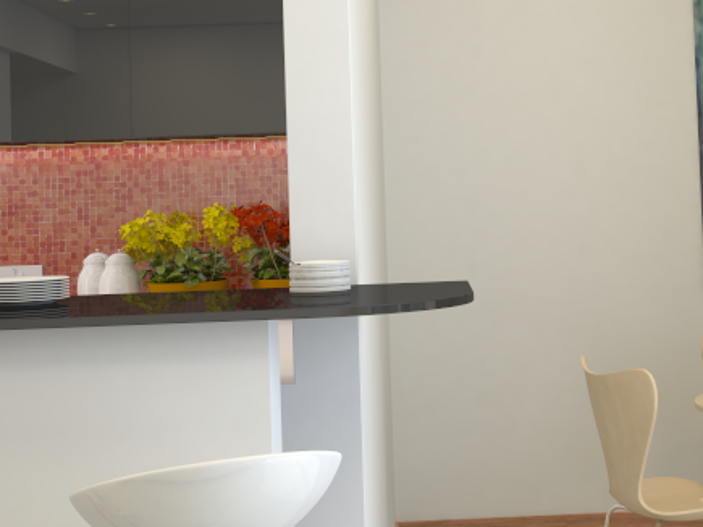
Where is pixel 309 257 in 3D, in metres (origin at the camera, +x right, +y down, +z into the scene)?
(-0.10, -0.02, 3.48)

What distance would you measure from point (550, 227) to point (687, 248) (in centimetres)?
58

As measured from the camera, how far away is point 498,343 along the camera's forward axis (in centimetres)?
594

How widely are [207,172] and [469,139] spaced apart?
1.09 m

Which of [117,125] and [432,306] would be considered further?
[117,125]

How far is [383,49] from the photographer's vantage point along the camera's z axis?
5.92m

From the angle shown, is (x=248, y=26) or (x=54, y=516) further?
(x=248, y=26)

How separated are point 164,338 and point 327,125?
0.82 metres

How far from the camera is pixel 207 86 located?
221 inches

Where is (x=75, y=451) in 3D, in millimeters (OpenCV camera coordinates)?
(-533, 361, 2886)

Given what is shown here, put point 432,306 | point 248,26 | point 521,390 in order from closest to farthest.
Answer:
point 432,306, point 248,26, point 521,390

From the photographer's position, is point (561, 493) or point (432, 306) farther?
point (561, 493)

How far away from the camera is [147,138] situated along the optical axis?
565 cm

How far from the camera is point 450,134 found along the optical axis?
233 inches

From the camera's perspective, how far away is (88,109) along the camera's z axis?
18.5 feet

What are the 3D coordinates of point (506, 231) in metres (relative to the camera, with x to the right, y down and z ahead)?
(0.64, -0.13, 5.92)

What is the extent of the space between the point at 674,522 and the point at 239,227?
216cm

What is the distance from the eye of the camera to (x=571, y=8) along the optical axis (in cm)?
587

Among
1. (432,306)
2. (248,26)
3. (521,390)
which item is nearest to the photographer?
(432,306)

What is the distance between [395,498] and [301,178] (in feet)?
9.18

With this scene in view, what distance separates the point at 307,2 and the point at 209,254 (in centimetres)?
234

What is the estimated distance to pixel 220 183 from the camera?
597cm

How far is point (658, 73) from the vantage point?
19.2 feet
